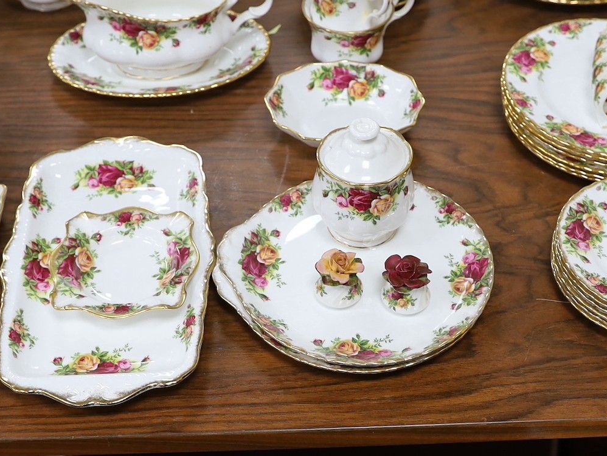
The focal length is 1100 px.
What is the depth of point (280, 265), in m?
0.91
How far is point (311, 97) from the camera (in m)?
1.05
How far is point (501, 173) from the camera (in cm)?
100.2
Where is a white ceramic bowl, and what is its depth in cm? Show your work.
Location: (341, 98)
Opposite edges: (264, 102), (422, 94)
Apparent size = √((422 − 264)² + (102 − 94)²) = 158 px
Real size ≈ 15.1 cm
Distance = focal length × real size / apparent size = 1100 × 15.1 / 158 = 105.1 cm
